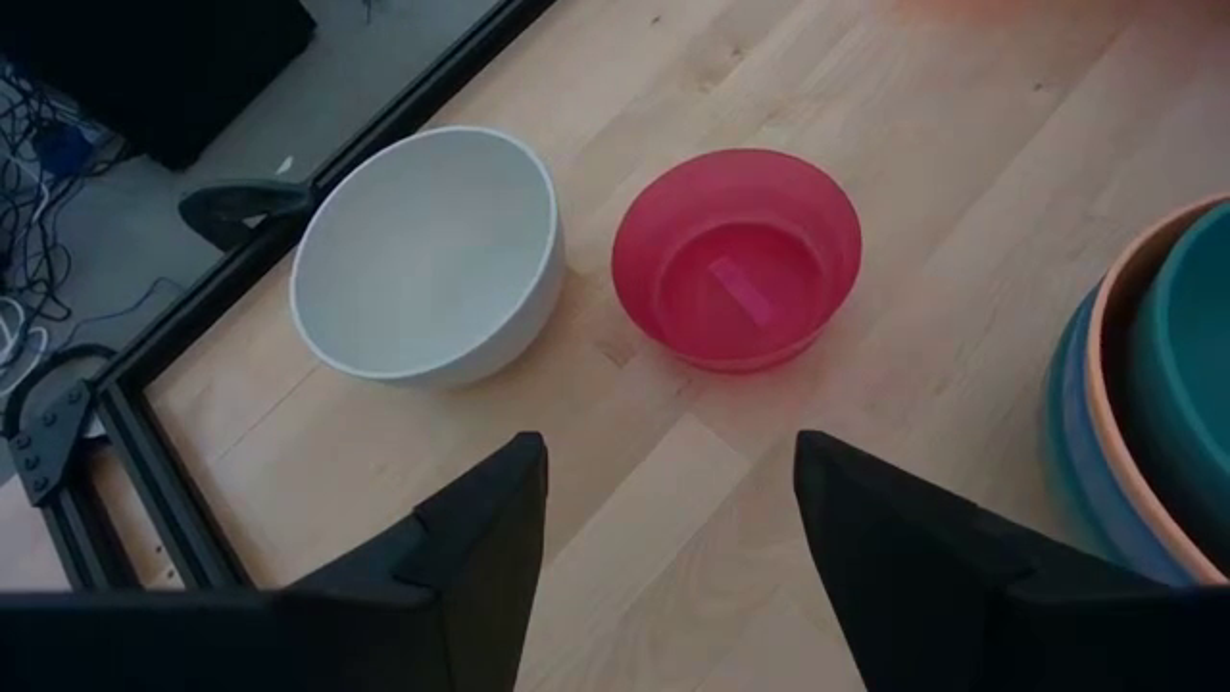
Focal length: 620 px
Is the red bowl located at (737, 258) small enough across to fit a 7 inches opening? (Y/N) Y
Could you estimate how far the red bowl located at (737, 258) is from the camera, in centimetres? 34.3 centimetres from the camera.
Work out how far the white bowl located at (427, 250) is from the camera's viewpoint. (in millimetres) 385 millimetres from the camera.
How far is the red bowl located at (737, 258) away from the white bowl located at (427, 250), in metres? I get 0.188 metres.
